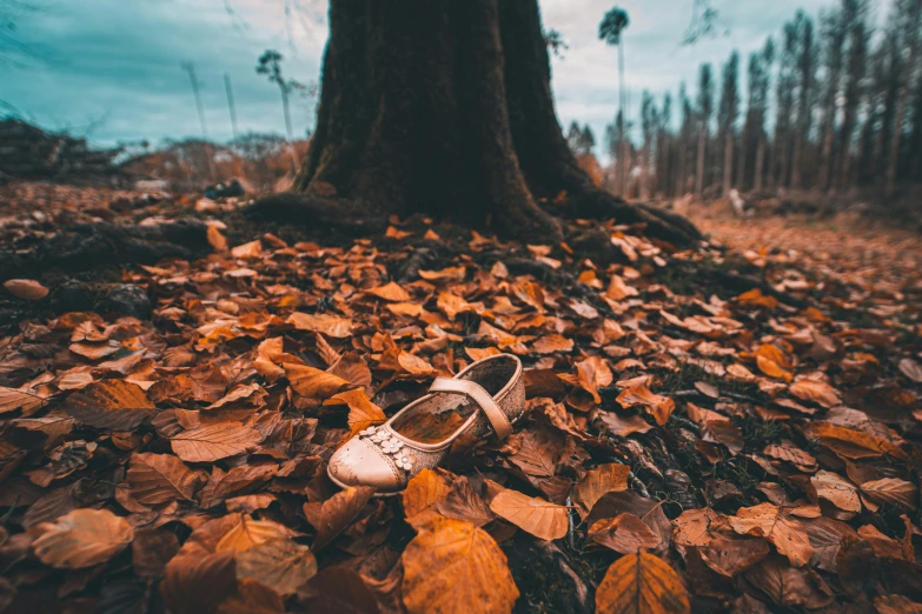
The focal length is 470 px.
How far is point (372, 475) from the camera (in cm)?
34.6
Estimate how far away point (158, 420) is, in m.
0.378
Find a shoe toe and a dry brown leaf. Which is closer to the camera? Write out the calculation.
Shoe toe: at (362, 467), depth ≈ 34.9 cm
Dry brown leaf: at (83, 539), depth ≈ 27.3 cm
Depths: 27.3 < 34.9
Closer to the camera: dry brown leaf
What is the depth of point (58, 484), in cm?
32.5
